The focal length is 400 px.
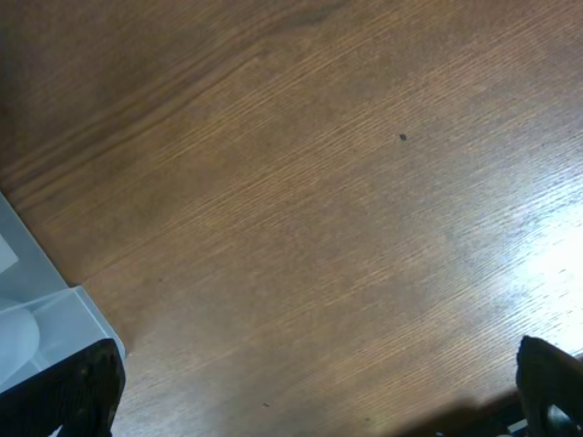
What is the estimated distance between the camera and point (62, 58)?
293 millimetres

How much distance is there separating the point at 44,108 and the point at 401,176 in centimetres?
26.9

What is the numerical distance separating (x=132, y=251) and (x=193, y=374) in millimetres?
110

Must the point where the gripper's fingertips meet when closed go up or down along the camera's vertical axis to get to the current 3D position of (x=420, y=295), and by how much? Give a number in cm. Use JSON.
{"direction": "down", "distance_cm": 2.3}

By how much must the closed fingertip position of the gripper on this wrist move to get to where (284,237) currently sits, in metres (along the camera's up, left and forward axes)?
(0.021, 0.009, 0.201)

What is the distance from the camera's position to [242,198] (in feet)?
0.97

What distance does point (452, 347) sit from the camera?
0.29 metres

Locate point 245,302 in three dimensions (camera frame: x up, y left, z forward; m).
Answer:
(-0.065, 0.035, 0.307)

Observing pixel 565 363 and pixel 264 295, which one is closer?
pixel 565 363

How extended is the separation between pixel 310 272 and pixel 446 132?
141 millimetres

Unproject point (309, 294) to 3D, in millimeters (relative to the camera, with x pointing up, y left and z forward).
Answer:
(-58, -14, 300)

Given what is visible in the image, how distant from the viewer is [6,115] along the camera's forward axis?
30.5cm

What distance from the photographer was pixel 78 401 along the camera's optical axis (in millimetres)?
81

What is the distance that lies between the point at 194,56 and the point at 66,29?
0.317ft

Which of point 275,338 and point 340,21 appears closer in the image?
point 340,21

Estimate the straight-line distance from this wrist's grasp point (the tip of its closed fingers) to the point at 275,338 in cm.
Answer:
22.3

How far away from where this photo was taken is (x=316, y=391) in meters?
0.31

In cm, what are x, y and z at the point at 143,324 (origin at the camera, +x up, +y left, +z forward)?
(-8.5, 11.7, 31.9)

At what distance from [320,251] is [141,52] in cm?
19.3

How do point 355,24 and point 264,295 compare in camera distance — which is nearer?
point 355,24

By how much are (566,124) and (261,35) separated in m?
0.22

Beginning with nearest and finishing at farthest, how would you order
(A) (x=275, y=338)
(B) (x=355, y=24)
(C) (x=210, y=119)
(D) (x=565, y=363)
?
(D) (x=565, y=363), (B) (x=355, y=24), (C) (x=210, y=119), (A) (x=275, y=338)

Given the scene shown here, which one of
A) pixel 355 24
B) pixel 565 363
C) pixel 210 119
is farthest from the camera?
pixel 210 119

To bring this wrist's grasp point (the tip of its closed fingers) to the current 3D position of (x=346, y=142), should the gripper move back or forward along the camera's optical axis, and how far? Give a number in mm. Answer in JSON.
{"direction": "forward", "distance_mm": 185}

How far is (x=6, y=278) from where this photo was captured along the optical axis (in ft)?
1.05

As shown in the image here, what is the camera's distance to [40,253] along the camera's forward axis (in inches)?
12.43

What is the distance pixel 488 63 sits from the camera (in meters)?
0.26
